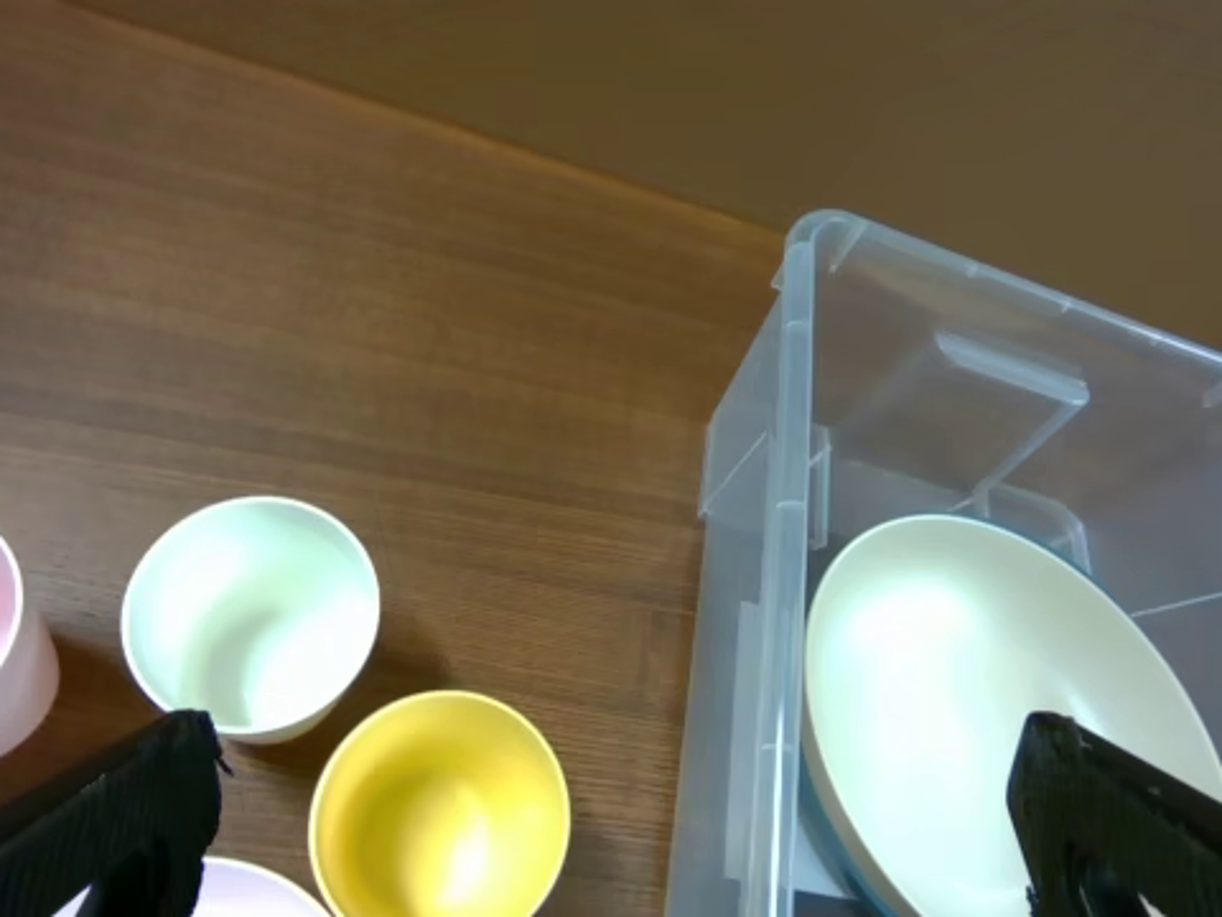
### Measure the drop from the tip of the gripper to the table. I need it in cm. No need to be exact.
26

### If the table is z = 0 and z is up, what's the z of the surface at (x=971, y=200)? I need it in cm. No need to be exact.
7

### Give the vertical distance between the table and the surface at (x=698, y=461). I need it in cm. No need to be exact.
0

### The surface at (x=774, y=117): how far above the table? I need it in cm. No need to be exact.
8

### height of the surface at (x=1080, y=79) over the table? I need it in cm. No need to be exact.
16

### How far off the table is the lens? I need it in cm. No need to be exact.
35

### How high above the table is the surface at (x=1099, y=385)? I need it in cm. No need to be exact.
10

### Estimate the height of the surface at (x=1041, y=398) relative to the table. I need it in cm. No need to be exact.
9

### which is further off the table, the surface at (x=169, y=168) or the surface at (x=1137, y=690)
surface at (x=1137, y=690)

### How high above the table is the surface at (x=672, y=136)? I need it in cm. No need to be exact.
4

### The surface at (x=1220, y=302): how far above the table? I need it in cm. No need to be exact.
6

